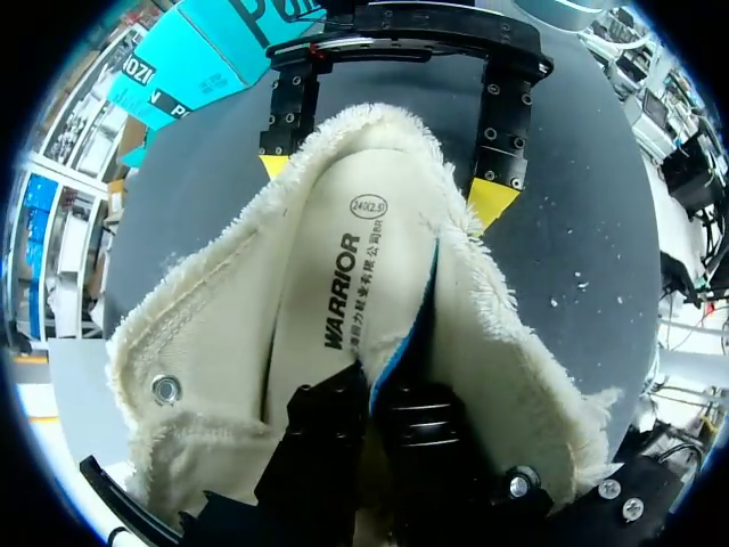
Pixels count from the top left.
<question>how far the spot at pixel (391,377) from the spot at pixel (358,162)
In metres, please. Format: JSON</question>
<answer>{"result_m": 0.097}</answer>
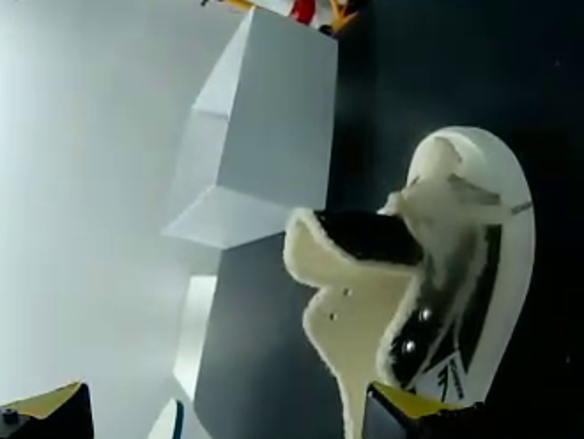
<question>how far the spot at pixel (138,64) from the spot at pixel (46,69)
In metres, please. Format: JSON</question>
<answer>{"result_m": 0.454}</answer>
